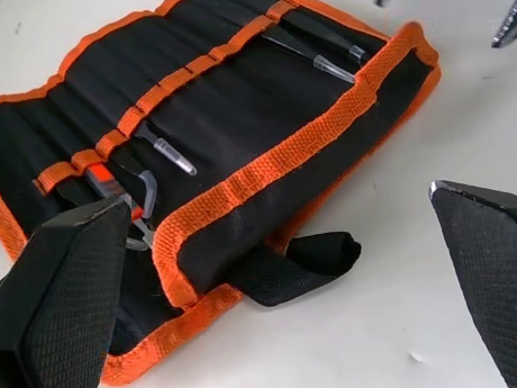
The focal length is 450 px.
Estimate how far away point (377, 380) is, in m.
0.148
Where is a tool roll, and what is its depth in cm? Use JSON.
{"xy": [215, 105], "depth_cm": 21.0}
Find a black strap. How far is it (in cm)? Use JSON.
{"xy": [273, 278], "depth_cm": 16.6}
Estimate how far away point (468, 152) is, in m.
0.191
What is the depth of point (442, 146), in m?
0.194
